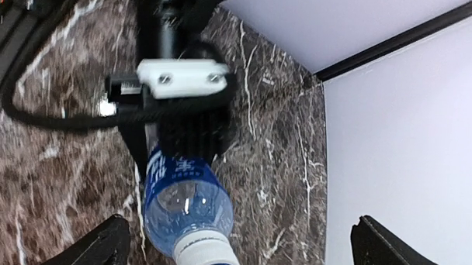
Suppose the wrist-camera picture is spun 180 degrees. Of the blue-labelled bottle @ 187,207 or the white cap @ 204,256, which ends up closer to the image's top? Answer in JSON. Answer: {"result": "the white cap"}
If paint floods the photo upward from the bottom, does the blue-labelled bottle @ 187,207 stay clear of it longer than the white cap @ 204,256? Answer in JSON. Answer: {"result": "yes"}
